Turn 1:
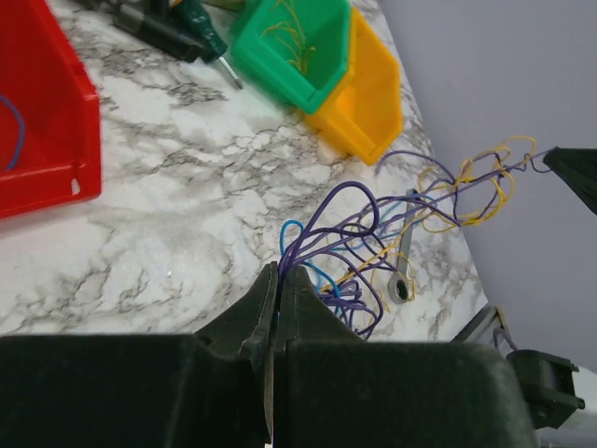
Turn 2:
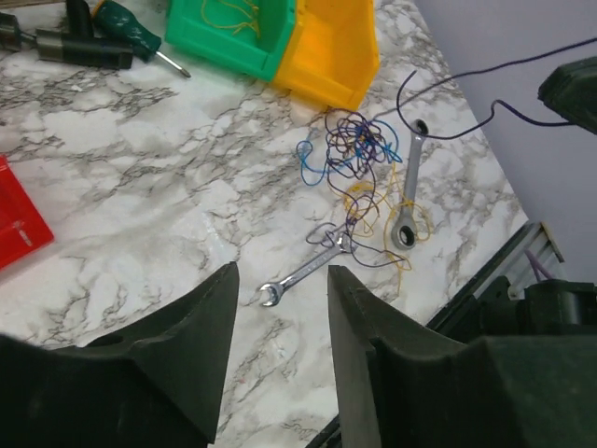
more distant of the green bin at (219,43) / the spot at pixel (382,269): the spot at pixel (382,269)
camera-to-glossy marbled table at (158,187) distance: 345 millimeters
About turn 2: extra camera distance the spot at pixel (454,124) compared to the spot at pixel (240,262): 289 millimeters
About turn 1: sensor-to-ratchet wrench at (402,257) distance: 546 millimeters
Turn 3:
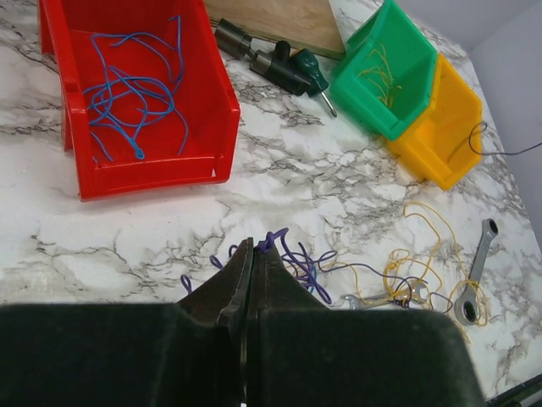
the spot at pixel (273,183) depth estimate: 362 millimeters
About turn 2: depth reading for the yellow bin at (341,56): 510 millimeters
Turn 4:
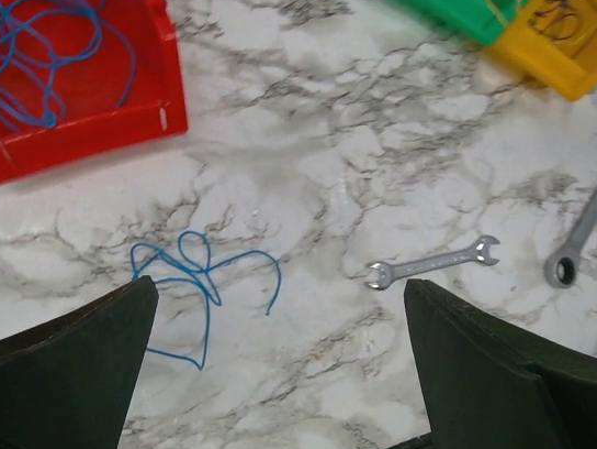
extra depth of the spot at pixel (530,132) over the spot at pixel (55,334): 358 millimeters
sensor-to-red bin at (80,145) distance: 257 millimeters
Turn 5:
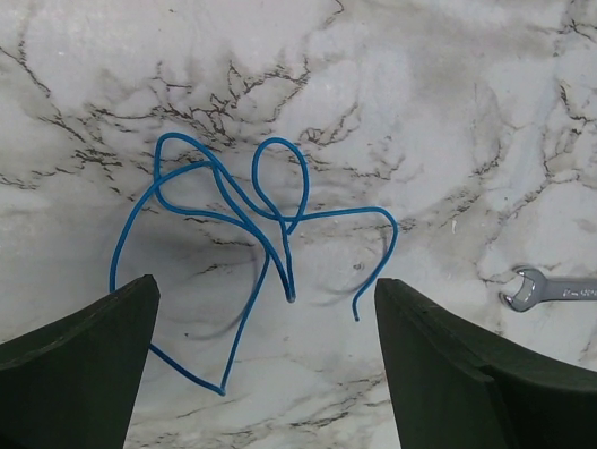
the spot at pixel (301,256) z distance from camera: 188 millimeters
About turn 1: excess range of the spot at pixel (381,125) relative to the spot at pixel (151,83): 195 millimeters
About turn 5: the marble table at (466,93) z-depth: 194 millimeters
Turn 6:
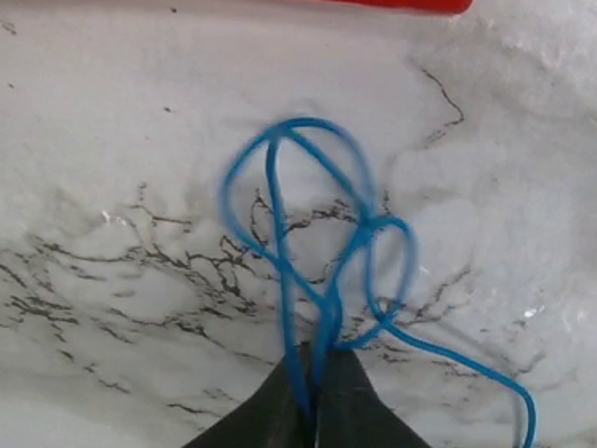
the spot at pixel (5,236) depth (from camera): 143 millimeters
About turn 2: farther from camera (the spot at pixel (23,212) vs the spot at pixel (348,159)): the spot at pixel (348,159)
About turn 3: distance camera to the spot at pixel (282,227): 350 millimeters
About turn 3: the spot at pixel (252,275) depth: 99 millimeters
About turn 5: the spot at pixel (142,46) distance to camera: 146 millimeters
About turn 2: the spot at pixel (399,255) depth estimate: 489 millimeters
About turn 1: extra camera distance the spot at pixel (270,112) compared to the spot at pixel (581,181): 89 millimeters
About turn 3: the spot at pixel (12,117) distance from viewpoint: 249 millimeters
